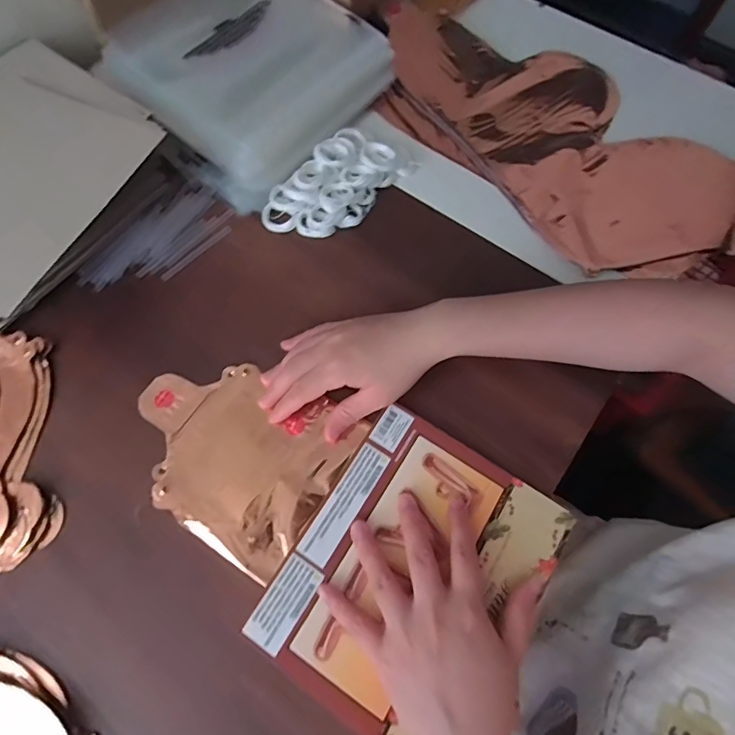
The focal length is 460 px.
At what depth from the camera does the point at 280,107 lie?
44.6cm

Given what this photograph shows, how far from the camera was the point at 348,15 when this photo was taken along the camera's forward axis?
469mm

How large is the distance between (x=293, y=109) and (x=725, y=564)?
499 mm

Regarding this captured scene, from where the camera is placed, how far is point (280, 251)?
1.376 ft

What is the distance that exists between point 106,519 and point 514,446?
309 mm

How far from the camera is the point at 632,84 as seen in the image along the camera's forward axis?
1.885ft

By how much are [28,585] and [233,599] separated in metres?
0.14

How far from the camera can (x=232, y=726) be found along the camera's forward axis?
294mm

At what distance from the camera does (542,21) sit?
552mm

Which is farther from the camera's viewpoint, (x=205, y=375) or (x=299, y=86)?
(x=299, y=86)

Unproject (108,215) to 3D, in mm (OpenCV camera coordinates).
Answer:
(-233, -136, 414)

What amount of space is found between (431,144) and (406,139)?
0.03m

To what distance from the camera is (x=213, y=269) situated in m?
0.42

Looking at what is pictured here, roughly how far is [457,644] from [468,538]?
64mm

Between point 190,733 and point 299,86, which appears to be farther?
point 299,86

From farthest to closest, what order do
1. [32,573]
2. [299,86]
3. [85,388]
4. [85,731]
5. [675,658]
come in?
[299,86] → [85,388] → [32,573] → [85,731] → [675,658]

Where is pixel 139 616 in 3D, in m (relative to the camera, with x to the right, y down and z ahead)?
(-0.153, 0.168, 0.314)

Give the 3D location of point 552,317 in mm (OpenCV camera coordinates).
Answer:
(137, -37, 338)

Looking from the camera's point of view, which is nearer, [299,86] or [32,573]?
[32,573]

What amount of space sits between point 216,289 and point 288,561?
23.5 cm

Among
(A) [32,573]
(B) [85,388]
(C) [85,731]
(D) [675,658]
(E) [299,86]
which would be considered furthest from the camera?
(E) [299,86]

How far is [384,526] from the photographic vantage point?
335 millimetres

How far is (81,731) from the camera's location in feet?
0.95
